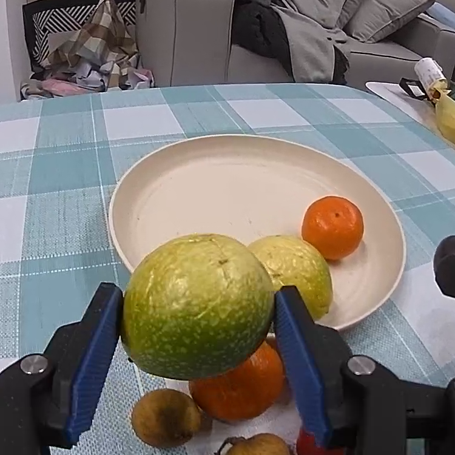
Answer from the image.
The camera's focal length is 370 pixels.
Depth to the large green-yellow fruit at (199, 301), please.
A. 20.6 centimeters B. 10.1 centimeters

B

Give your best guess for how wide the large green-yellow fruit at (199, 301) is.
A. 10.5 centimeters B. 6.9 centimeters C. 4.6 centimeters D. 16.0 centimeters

C

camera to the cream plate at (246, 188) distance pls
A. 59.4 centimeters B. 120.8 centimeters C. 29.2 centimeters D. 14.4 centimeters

C

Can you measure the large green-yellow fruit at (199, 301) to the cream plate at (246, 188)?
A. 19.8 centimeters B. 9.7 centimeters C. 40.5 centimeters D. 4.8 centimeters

A

